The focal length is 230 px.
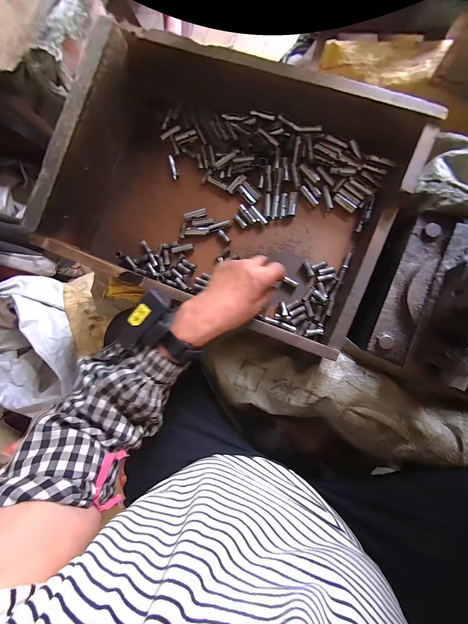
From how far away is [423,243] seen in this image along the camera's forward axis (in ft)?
1.060

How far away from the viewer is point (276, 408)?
38.4 centimetres

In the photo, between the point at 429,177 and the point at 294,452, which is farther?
the point at 294,452

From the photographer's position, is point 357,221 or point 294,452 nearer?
point 357,221

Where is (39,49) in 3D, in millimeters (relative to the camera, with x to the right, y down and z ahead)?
(-447, -603, 531)

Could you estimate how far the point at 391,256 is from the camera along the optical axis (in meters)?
0.347

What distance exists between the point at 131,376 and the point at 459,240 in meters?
0.442

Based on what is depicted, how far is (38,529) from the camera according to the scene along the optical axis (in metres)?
0.175

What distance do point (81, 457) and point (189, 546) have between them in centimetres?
13.0

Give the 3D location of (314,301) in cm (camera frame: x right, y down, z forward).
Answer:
(12.6, -1.6, 36.3)

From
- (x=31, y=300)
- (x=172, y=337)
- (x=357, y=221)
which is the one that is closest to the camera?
(x=172, y=337)

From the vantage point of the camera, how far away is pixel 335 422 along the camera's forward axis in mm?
371

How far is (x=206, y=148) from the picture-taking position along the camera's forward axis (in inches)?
15.15

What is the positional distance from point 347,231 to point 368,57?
310 millimetres

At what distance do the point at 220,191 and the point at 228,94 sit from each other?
0.182m

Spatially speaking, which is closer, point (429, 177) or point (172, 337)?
point (172, 337)

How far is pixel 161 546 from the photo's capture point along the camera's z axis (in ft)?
0.647

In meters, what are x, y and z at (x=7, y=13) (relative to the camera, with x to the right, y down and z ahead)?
(-0.497, -0.655, 0.508)

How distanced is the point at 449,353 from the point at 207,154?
0.450 metres

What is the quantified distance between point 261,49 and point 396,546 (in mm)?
1399

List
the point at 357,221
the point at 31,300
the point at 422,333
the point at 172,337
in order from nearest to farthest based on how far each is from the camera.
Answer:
the point at 172,337
the point at 422,333
the point at 357,221
the point at 31,300

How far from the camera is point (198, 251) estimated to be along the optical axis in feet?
1.286

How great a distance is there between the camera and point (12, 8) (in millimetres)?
508
